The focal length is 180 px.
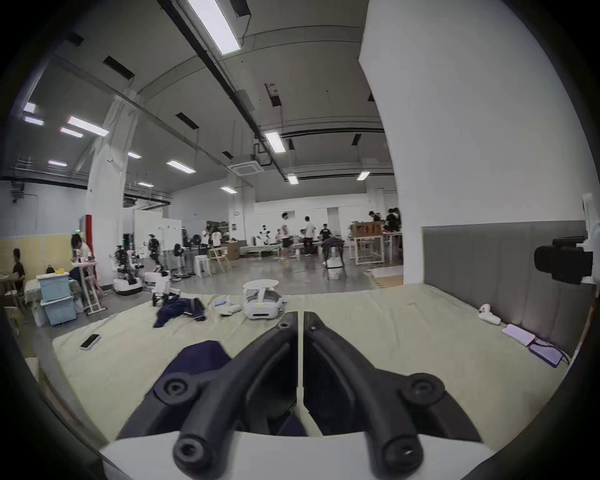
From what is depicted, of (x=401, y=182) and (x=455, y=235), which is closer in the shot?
(x=455, y=235)

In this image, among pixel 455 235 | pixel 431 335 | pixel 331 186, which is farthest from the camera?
pixel 331 186

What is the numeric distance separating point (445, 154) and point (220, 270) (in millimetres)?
5347

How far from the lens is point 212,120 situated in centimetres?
488.0

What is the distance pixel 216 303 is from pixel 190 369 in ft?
2.247

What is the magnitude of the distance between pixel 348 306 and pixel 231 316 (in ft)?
1.945

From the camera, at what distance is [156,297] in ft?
2.936

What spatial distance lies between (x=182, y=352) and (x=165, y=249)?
5.062m

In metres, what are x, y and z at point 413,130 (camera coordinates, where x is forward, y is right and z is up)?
(0.973, 0.837, 0.814)

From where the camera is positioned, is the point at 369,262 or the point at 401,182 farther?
the point at 369,262

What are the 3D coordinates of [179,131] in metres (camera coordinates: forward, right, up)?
(4.846, -4.549, 4.116)

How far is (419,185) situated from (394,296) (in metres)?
0.825

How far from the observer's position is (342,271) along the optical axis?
3256 millimetres

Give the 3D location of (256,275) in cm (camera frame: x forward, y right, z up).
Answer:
(414.5, -105.5, -82.6)

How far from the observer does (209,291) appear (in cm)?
281.7

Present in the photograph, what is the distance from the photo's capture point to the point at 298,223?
7680mm

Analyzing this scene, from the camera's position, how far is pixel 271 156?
5507mm

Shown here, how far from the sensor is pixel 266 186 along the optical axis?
318.15 inches

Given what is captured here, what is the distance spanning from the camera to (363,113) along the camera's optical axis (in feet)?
16.770

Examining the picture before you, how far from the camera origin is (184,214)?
7.997m

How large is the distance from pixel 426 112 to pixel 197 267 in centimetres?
486.4

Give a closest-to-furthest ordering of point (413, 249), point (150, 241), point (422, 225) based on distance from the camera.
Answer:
1. point (422, 225)
2. point (413, 249)
3. point (150, 241)

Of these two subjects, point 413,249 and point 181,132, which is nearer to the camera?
point 413,249
